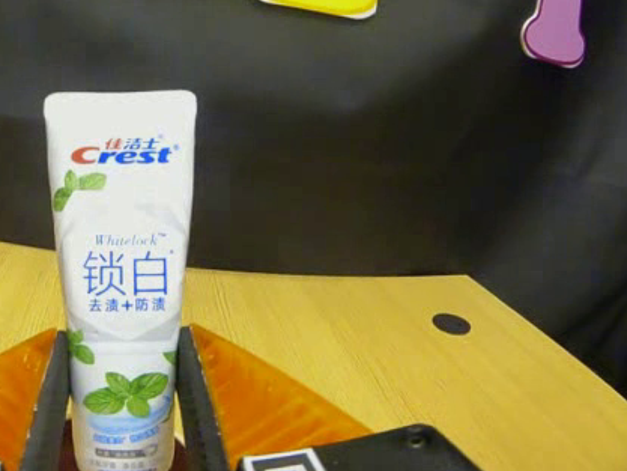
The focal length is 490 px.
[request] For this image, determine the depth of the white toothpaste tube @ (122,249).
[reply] The white toothpaste tube @ (122,249) sits about 111 millimetres away.
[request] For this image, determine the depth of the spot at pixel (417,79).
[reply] The spot at pixel (417,79) sits about 508 millimetres away.
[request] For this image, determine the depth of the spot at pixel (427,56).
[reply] The spot at pixel (427,56) sits about 500 millimetres away.
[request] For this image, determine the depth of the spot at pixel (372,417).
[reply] The spot at pixel (372,417) sits about 367 millimetres away.
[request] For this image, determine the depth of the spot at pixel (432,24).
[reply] The spot at pixel (432,24) sits about 487 millimetres away.
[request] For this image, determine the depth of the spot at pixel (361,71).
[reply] The spot at pixel (361,71) sits about 484 millimetres away.
